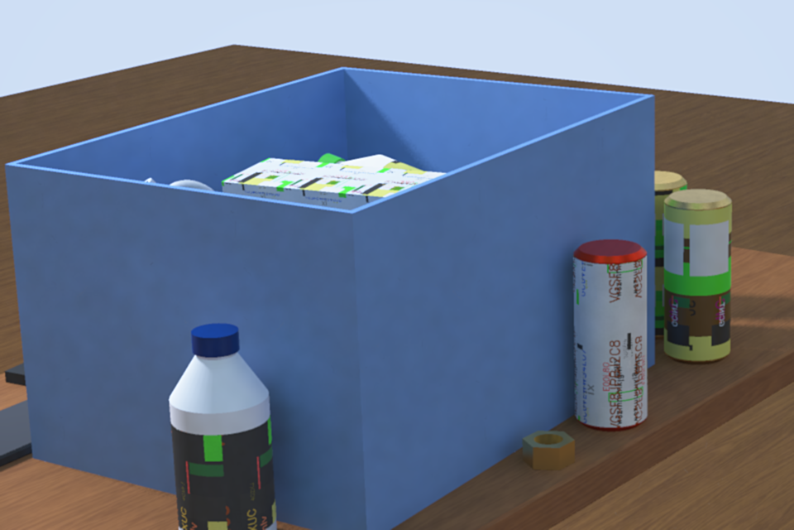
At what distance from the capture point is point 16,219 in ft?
4.463

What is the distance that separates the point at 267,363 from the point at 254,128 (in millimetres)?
358

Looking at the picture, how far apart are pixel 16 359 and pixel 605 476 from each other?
9.364 ft

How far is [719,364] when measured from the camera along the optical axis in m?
1.554

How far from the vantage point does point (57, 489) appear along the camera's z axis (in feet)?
4.449

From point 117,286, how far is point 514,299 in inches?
10.87

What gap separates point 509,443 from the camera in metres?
1.384

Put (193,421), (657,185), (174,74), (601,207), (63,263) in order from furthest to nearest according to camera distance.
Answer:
(174,74) → (657,185) → (601,207) → (63,263) → (193,421)

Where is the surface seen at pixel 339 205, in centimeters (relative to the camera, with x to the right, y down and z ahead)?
(-4.2, -4.3, 140.2)

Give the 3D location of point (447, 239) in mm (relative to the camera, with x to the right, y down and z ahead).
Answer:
(33, -17, 1280)

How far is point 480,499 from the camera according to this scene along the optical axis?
1310 mm

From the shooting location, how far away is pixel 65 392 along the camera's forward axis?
1.376 m

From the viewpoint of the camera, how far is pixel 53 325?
4.481 ft

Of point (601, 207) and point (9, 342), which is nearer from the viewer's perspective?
point (601, 207)

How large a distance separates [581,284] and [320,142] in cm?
33.9

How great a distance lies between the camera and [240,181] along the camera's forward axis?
4.767 ft

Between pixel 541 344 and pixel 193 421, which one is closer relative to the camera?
pixel 193 421
